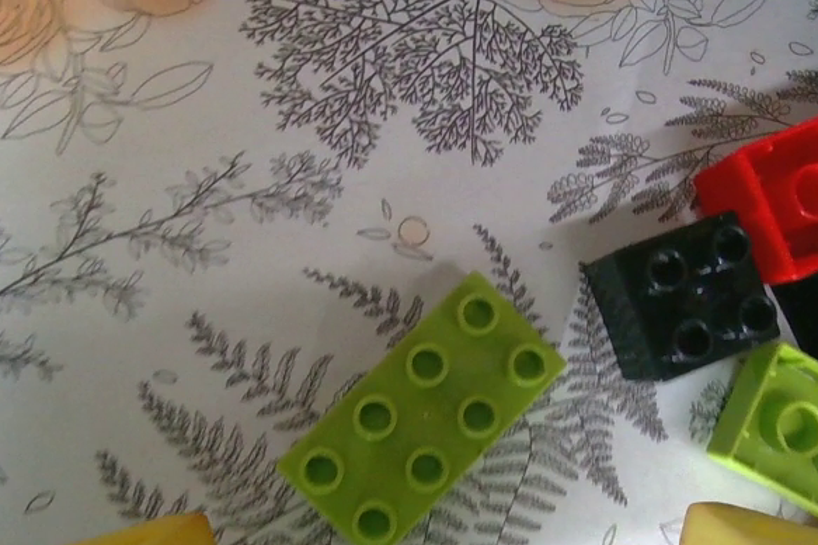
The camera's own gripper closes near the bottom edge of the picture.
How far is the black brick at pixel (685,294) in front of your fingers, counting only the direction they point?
around 4 cm
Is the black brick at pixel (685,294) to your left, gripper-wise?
no
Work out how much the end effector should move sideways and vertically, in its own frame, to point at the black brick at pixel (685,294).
right 5 cm; up 3 cm
